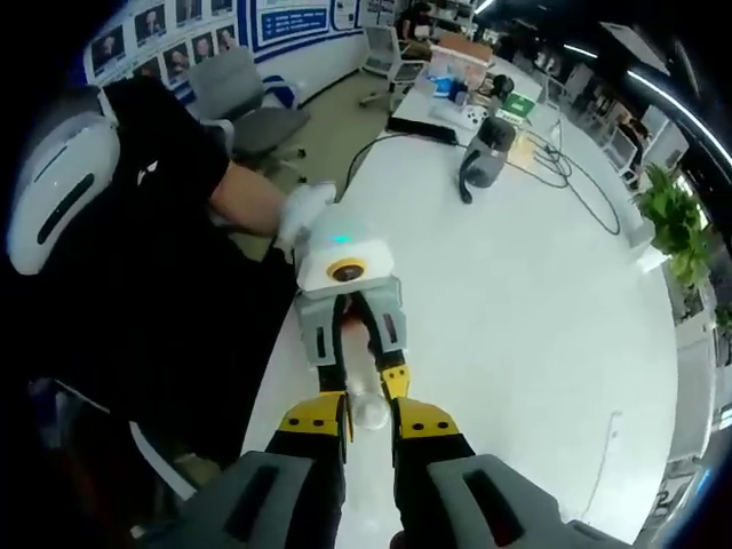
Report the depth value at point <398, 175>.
About 39.9 centimeters
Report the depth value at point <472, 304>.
About 30.2 centimeters
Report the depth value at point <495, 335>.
About 28.7 centimeters
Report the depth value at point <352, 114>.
About 196.2 centimeters
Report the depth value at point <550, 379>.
About 26.2 centimeters
